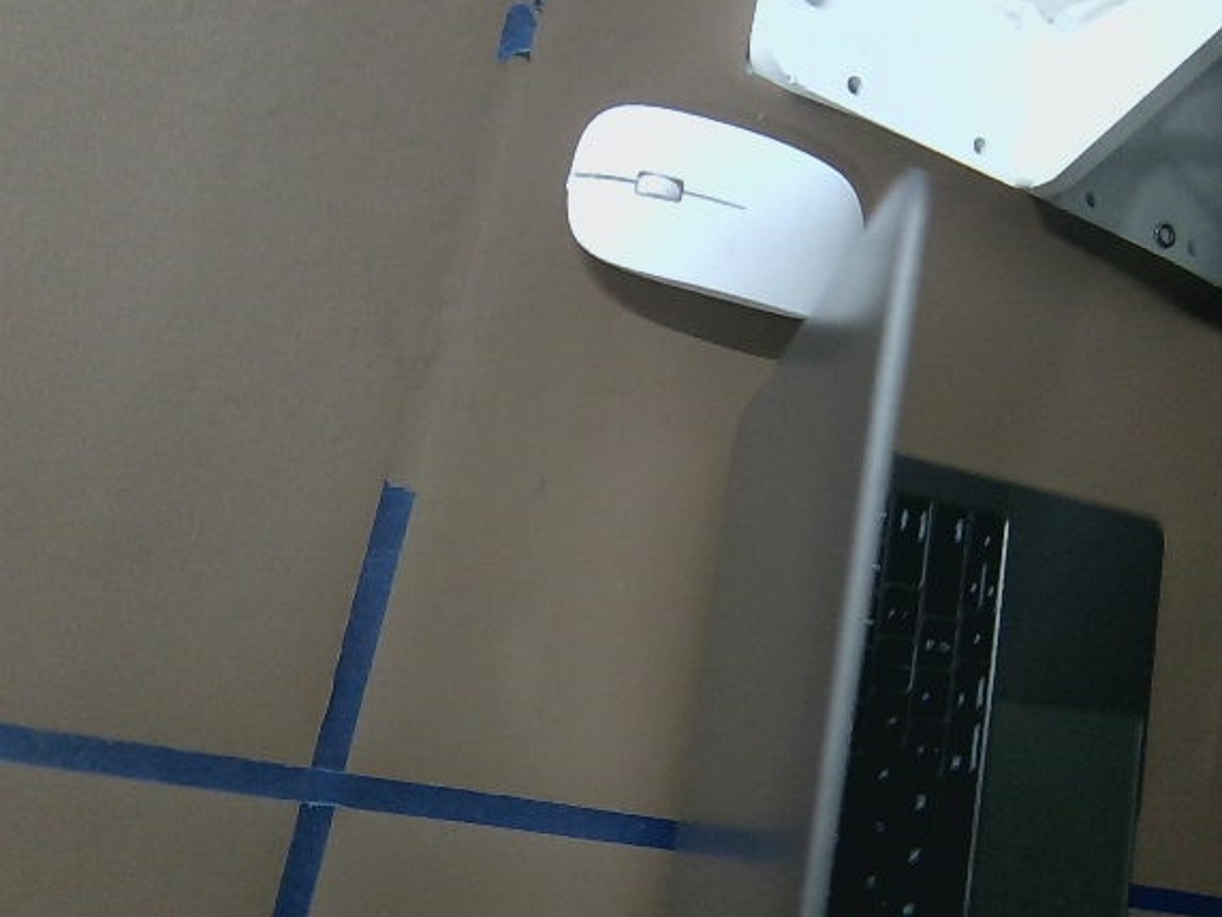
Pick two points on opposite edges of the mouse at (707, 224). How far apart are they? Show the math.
Physical size ≈ 5.9 cm
Opposite edges: (690, 287), (736, 127)
Size in the image = √((736 - 690)² + (287 - 127)²) = 166 px
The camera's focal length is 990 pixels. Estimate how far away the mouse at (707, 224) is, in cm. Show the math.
Distance = focal length × physical size / size in the image = 990 × 5.9 / 166 = 35.2 cm
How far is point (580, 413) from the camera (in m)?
0.33
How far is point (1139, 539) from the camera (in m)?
0.42
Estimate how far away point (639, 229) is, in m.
0.33
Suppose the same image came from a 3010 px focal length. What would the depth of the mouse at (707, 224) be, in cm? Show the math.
Distance = focal length × physical size / size in the image = 3010 × 5.9 / 166 = 107.0 cm
